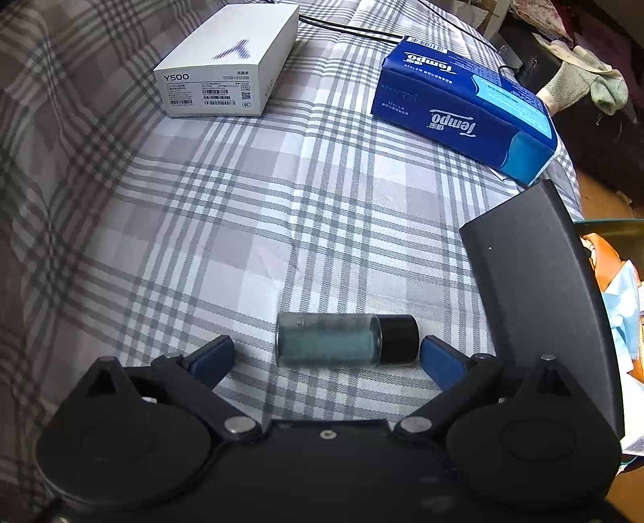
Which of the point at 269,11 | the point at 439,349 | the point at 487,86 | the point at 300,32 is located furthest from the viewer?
the point at 300,32

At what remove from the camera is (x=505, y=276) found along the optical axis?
15.7 centimetres

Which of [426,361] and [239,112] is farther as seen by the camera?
[239,112]

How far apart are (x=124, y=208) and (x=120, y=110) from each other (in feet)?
0.292

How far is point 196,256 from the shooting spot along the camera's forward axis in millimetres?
167

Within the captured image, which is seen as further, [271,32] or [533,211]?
[271,32]

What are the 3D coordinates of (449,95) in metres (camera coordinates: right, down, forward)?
(0.089, -0.126, 0.185)

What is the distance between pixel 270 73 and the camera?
0.213m

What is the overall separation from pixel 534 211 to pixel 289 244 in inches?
5.83

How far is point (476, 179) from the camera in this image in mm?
219

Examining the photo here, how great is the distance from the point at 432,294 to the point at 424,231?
43 millimetres

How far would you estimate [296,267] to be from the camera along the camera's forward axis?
0.171m

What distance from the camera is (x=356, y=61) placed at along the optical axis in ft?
0.896

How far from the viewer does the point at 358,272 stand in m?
0.174

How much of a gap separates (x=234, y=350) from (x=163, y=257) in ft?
0.252

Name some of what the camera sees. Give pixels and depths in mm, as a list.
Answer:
- black cap [400,340]: 132 mm
- blue Tempo tissue pack [463,105]: 186 mm
- white phone box [230,60]: 176 mm

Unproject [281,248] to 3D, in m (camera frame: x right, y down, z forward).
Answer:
(-0.028, -0.010, 0.175)

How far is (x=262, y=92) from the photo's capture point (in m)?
0.207
